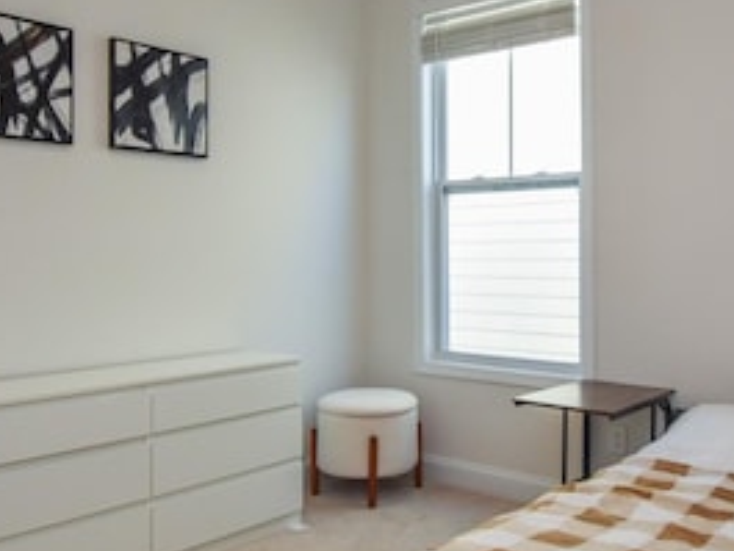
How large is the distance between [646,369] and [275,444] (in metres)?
1.55

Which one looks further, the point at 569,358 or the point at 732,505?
the point at 569,358

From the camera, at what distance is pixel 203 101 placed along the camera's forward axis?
3.52 meters

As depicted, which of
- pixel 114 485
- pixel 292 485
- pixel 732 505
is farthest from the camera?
pixel 292 485

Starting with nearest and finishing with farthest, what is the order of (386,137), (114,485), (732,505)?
(732,505) < (114,485) < (386,137)

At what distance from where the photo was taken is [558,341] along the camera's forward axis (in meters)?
3.59

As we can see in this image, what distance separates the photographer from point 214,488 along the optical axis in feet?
10.3

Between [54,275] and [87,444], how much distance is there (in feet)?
2.28

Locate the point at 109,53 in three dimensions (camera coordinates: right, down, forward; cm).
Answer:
(-99, -87, 322)

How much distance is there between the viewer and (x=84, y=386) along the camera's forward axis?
2814 millimetres

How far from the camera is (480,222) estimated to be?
388 cm

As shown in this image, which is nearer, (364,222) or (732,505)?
(732,505)

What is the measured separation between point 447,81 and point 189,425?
2090 millimetres

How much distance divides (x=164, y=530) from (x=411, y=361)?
5.00 feet

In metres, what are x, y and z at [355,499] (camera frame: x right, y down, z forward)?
(-0.03, 1.03, 3.77)

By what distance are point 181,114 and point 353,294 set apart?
1324 millimetres

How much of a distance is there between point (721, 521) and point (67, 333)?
2.37 metres

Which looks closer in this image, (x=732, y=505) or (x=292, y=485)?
(x=732, y=505)

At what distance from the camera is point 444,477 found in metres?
3.95

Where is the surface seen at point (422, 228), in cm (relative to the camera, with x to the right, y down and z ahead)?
(30, -24, 404)

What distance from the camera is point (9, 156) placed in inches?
118

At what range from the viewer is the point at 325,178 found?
4.08 m

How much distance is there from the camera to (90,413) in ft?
9.12
